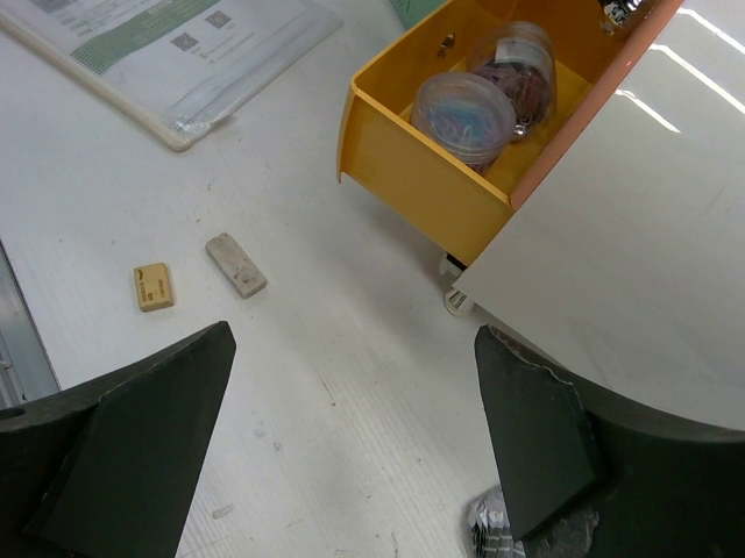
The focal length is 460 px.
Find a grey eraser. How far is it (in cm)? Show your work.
Pixel: (235, 263)
Endpoints: (224, 273), (247, 255)
Span in the image = sqrt((247 - 224)**2 + (273 - 255)**2) = 29 px
Real span ~ 2.2 cm
Depth = focal length * real span / span in the image = 460 * 2.2 / 29 = 34.9 cm
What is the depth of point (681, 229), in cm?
19.2
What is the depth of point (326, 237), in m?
0.383
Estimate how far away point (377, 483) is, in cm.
31.5
